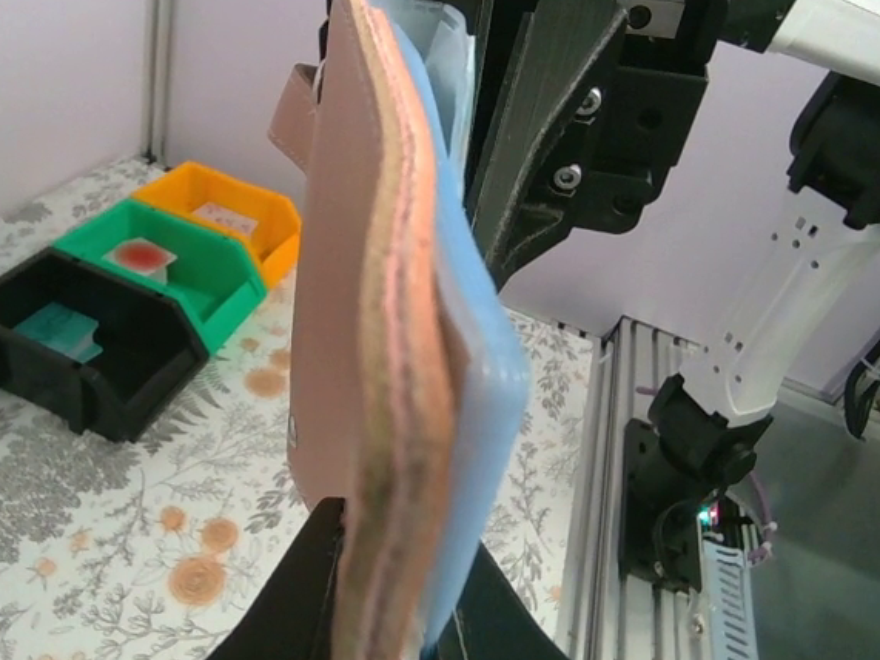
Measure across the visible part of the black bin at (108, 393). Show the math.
True size ≈ 12.9 cm
Edge pixels: (43, 406), (105, 274)
Size in the image = √((105 - 43)² + (406 - 274)²) = 146 px
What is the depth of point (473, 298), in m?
0.067
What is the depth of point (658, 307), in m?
0.891
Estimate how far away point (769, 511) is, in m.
0.664
